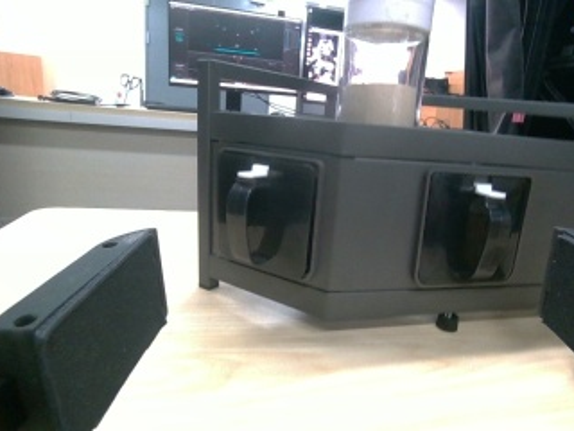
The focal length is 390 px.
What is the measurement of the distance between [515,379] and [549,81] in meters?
1.587

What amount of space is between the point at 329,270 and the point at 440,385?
7.4 cm

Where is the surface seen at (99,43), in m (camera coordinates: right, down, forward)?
(-1.556, -1.429, 3.339)

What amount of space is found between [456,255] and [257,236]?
4.30 inches

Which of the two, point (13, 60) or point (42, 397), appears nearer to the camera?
point (42, 397)

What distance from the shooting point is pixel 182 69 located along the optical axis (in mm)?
1826

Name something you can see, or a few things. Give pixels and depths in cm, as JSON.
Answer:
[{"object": "rack", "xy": [379, 214], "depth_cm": 19.3}]

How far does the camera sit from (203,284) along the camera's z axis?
25.8 centimetres

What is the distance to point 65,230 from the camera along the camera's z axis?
359 mm

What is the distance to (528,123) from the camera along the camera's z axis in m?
1.438

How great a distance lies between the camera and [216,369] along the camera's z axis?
0.179 meters

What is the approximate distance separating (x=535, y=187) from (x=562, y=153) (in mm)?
26

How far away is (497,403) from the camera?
0.165 metres

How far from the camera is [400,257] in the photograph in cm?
20.3

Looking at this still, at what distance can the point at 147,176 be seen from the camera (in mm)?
1574

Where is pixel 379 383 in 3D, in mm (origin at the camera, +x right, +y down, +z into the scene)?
(42, 77, 175)

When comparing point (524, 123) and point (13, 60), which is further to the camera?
point (13, 60)

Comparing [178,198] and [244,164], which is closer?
[244,164]
